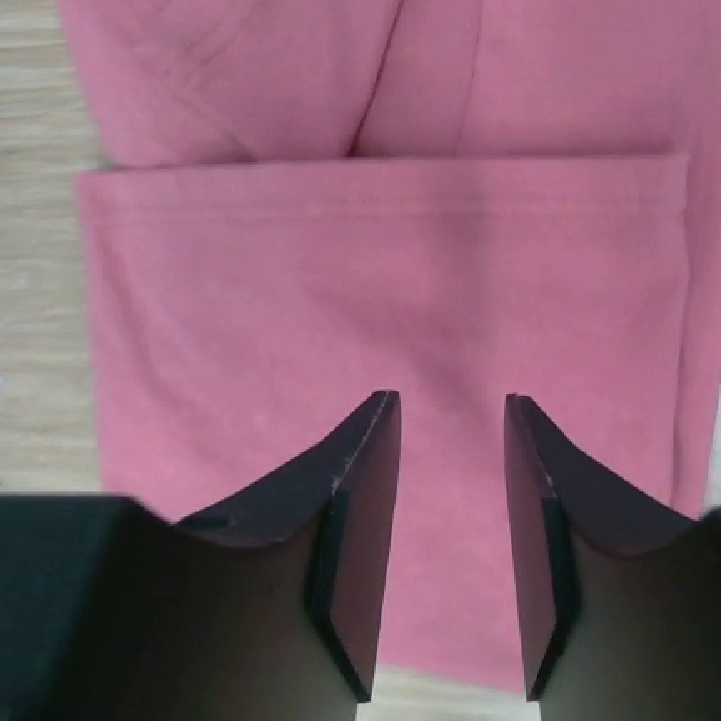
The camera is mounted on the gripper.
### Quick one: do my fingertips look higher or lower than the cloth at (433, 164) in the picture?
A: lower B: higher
A

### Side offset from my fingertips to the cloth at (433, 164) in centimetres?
0.8 cm left

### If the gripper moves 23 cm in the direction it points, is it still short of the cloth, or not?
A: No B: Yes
A

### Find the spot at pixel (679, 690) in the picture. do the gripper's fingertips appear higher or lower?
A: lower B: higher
B

